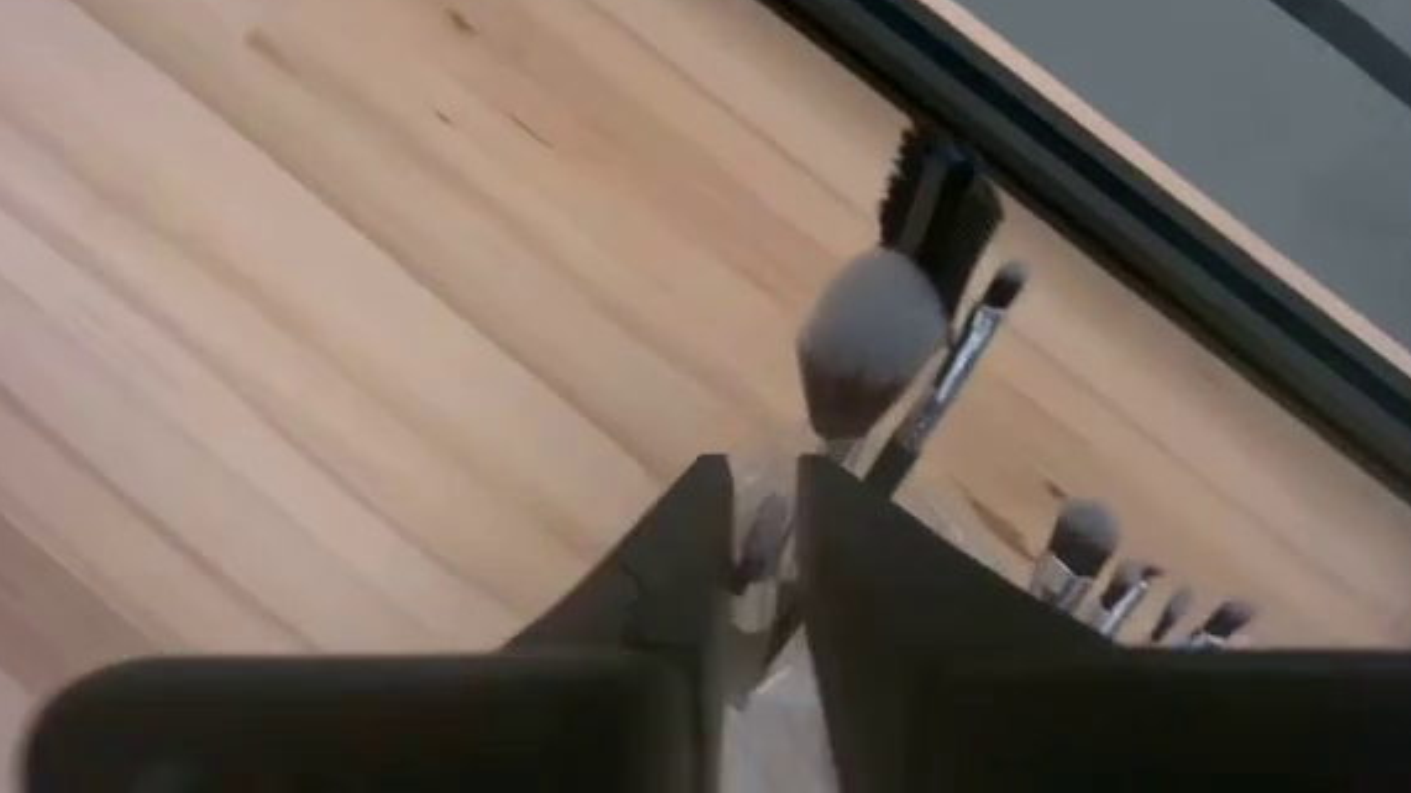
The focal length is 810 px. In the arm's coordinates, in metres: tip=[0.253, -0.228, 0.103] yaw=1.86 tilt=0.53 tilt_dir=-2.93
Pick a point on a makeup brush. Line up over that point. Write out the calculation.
Makeup brush: pixel (1177, 606)
Spot straight below the gripper: (708, 488)
Error right in the picture ≈ 0.137 m
Error up in the picture ≈ -0.034 m
Picture right, in the arm's axes = (cos(yaw), sin(yaw)) = (cos(1.86), sin(1.86)) = (-0.285, 0.958)
Picture up, in the arm's axes = (-sin(yaw), cos(yaw)) = (-0.958, -0.285)
Move = error right × picture right + error up × picture up = 0.137 × (-0.285, 0.958) + (-0.034) × (-0.958, -0.285) = (-0.006, 0.141) m
New position = tip + move = (0.253, -0.228) + (-0.006, 0.141) = (0.247, -0.087) m
Distance to move = √((-0.006)² + 0.141²) = 0.141 m
Already lined up (within 0.02 m)? 0.141 ≥ 0.02, so no
